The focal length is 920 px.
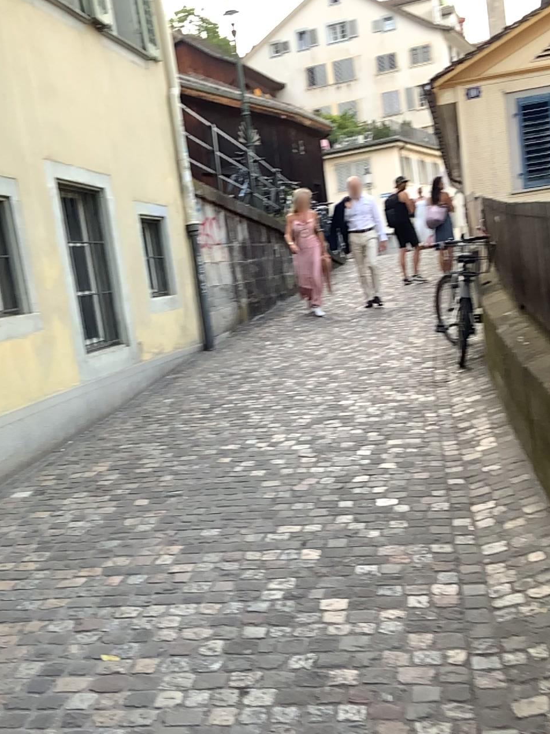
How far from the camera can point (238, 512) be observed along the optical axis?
4468mm

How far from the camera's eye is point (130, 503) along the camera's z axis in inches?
189

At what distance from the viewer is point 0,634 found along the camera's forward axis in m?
3.40

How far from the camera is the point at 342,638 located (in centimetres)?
306

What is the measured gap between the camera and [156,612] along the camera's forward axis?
3.43m

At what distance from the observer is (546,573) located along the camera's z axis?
10.6 ft

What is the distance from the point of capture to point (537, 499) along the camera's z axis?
4010mm

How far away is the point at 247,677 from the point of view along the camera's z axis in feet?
9.42

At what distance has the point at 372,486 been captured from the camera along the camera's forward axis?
4.62 meters

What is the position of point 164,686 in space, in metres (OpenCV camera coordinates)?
(-0.34, 1.00, 2.88)
